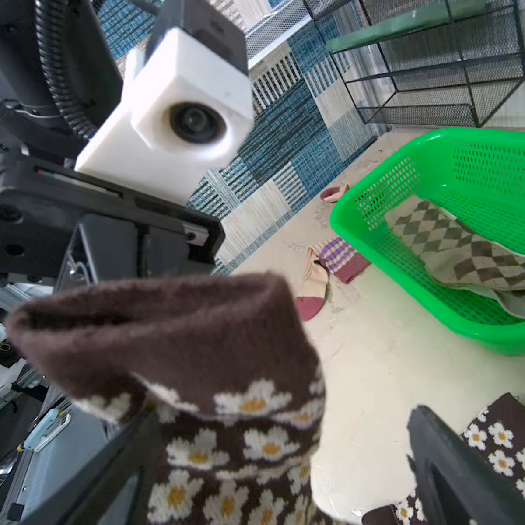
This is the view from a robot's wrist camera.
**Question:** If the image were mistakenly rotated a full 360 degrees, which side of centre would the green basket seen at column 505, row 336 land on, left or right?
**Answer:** Right.

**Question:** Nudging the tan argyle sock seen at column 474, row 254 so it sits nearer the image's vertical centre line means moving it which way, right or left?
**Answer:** Left.

